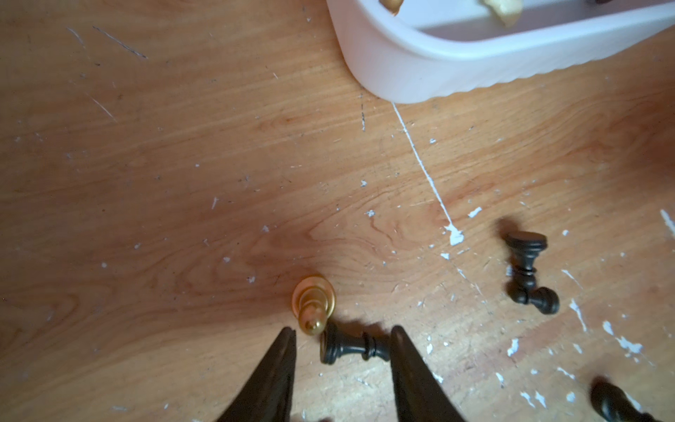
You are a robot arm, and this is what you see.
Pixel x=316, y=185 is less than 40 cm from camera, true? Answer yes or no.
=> yes
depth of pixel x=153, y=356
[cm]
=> Close to 12.8 cm.
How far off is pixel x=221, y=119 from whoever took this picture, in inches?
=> The depth is 5.7 in.
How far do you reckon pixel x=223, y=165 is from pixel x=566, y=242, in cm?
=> It's about 23.3 cm.
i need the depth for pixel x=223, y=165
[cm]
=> I'd say 14.1 cm.
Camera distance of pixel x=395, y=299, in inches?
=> Looks like 5.8 in.
